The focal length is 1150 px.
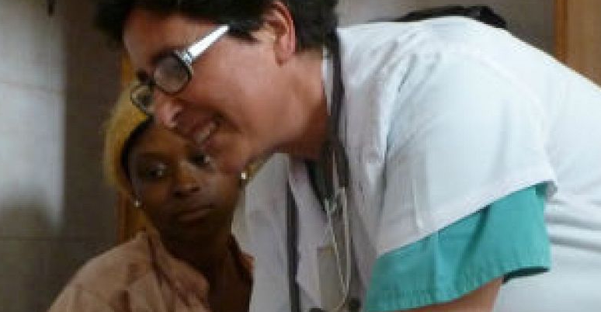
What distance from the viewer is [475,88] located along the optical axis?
1.01 meters

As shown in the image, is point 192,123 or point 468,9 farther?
point 468,9

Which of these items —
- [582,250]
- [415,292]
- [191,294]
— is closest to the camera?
[415,292]

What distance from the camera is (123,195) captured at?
2398 mm

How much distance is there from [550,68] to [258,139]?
297 mm

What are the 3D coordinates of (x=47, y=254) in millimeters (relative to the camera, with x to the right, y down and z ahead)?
(-579, 228, 2660)

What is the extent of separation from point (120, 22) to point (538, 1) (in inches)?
58.6

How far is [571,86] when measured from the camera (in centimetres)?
113

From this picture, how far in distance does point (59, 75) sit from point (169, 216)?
2.91 ft

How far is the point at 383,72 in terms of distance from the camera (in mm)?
1072

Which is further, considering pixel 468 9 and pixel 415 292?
pixel 468 9

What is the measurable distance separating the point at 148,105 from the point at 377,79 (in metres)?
0.24

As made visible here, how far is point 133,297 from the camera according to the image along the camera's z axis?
185cm

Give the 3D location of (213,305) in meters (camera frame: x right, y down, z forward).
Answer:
(-0.15, 0.25, 1.92)

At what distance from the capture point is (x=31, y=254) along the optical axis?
8.54 ft

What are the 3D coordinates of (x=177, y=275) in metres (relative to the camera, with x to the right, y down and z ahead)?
(-0.20, 0.20, 1.91)

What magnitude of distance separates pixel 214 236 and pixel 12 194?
2.48 feet

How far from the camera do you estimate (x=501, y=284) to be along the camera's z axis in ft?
3.27

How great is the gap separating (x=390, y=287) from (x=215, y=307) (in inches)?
39.1

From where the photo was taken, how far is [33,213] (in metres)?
2.62

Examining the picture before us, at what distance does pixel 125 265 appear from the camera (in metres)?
1.90

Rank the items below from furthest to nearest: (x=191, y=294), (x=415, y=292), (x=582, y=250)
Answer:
(x=191, y=294) > (x=582, y=250) > (x=415, y=292)
